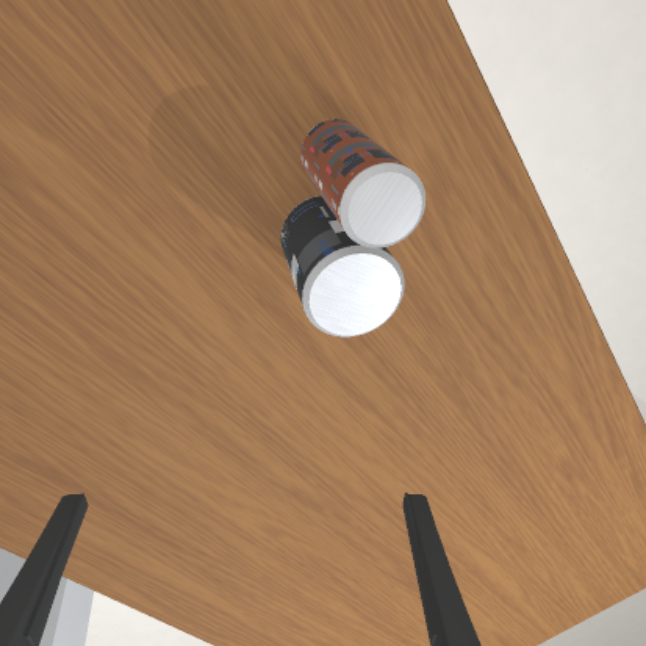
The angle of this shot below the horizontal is 54 degrees.
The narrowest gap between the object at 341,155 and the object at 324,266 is 0.4in.
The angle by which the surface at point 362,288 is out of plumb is 90 degrees.
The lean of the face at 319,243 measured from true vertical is 0 degrees.
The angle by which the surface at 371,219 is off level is 0 degrees.
